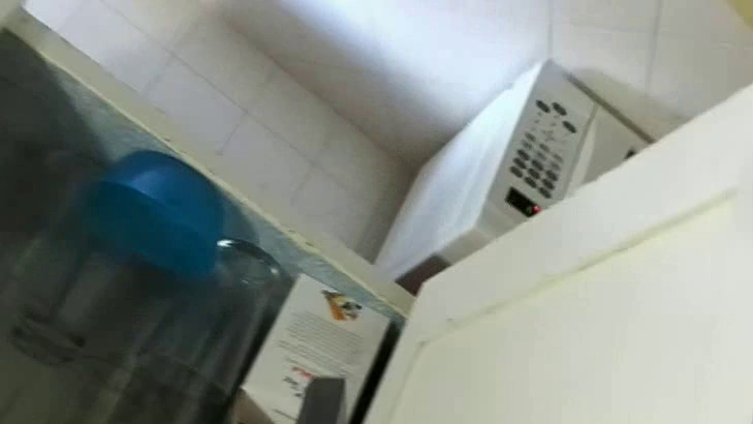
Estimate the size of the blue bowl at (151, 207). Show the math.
True size ≈ 10.7 cm
Opposite edges: (90, 187), (222, 230)
Apparent size = √((222 - 90)² + (230 - 187)²) = 139 px
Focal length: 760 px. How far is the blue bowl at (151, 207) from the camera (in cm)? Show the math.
Distance = focal length · true size / apparent size = 760 · 10.7 / 139 = 58.5 cm
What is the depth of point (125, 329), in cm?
74.7
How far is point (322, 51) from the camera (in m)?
0.97
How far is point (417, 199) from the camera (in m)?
0.98
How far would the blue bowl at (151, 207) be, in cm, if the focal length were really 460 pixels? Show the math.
Distance = focal length · true size / apparent size = 460 · 10.7 / 139 = 35.4 cm
